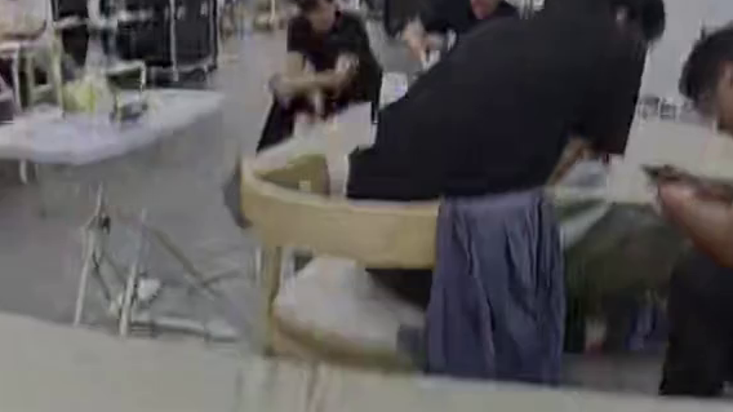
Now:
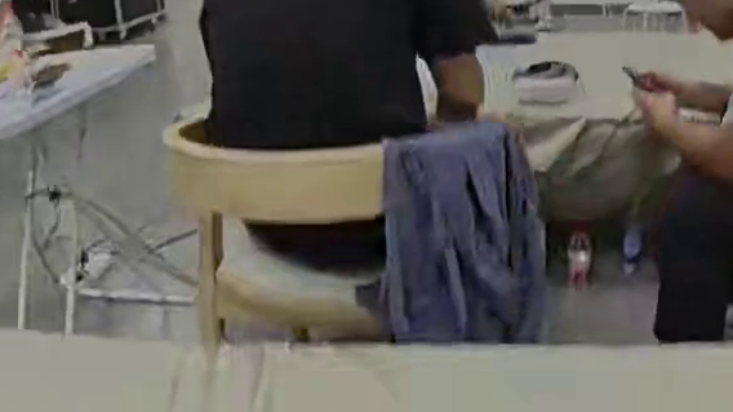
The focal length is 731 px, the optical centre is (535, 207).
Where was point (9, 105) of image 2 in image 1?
[92, 132]
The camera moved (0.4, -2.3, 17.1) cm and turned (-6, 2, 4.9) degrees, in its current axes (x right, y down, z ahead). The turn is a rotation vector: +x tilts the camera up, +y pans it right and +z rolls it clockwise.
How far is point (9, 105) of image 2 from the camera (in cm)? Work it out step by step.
In image 1: (92, 132)
Lens distortion: too large to triangulate
Estimated depth: about 122.4 cm
